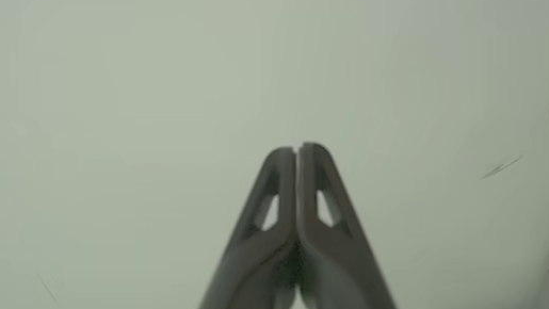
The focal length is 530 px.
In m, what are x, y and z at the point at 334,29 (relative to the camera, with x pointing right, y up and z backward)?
(0.065, 0.135, -0.568)

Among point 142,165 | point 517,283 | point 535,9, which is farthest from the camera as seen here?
point 517,283

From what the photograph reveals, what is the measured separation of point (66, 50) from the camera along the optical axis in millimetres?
557

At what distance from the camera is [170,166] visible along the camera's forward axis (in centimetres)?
66.3

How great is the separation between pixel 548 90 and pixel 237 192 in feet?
1.327

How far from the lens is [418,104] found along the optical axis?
63.8 cm

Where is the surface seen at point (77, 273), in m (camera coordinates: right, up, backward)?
(-0.282, -0.170, -0.763)

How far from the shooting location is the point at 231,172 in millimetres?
677

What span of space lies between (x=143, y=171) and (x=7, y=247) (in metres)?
0.234

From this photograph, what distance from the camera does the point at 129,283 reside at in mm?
785

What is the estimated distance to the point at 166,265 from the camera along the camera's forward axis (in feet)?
2.525

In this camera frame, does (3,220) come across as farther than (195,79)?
Yes

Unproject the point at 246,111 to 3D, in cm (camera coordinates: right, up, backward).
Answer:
(-3.2, 5.2, -62.3)

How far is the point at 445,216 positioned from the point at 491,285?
0.194 metres

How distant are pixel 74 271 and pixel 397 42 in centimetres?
54.1

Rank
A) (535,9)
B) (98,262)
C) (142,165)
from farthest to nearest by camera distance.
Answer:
(98,262)
(142,165)
(535,9)

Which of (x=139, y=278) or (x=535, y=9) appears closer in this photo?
(x=535, y=9)

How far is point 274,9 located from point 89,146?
0.277 meters

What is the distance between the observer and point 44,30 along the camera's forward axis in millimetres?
541

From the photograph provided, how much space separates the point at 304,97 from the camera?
0.619m

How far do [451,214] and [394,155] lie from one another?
0.150 metres

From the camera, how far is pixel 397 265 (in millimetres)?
812

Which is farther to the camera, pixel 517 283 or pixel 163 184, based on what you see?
pixel 517 283
